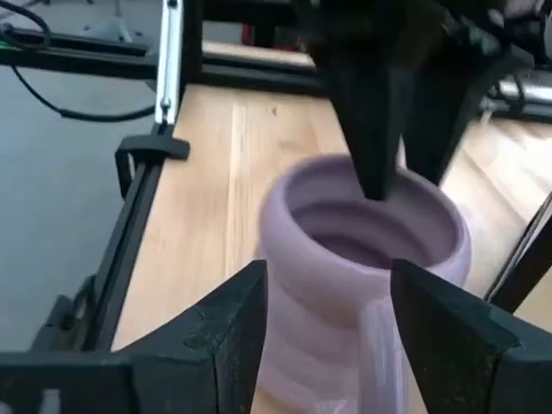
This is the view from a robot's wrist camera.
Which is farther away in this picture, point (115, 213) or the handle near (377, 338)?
point (115, 213)
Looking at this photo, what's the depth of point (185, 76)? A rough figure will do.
46 centimeters
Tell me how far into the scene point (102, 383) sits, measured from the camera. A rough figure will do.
4 centimeters
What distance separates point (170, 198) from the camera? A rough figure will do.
30 centimeters
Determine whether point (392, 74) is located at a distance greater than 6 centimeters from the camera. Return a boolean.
true
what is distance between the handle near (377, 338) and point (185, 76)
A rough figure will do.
43 centimeters
